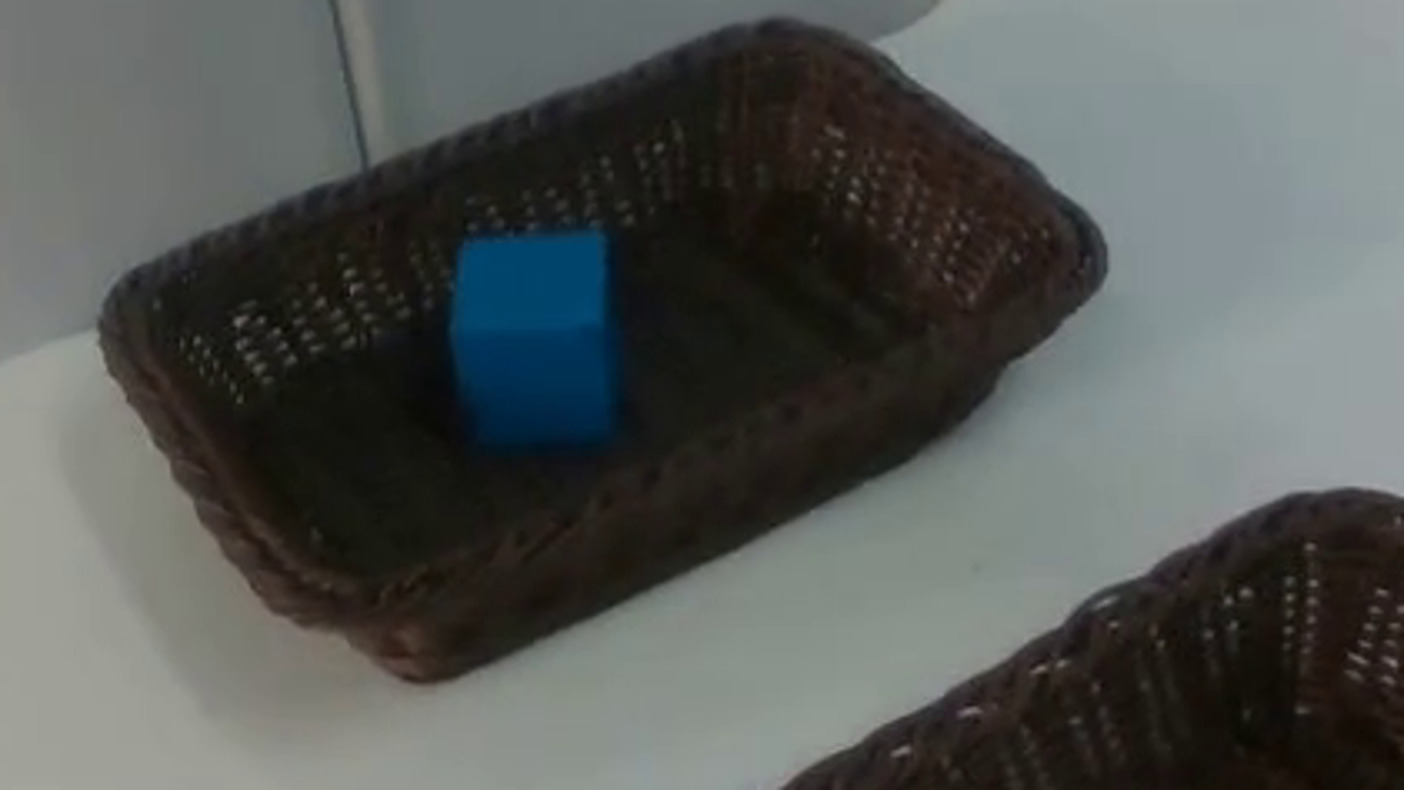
(1) Give the depth of the blue cube relative to the camera.
Solution: ~25.1 in
(2) Give your best guess for how wide the blue cube is.
Solution: ~2.0 in
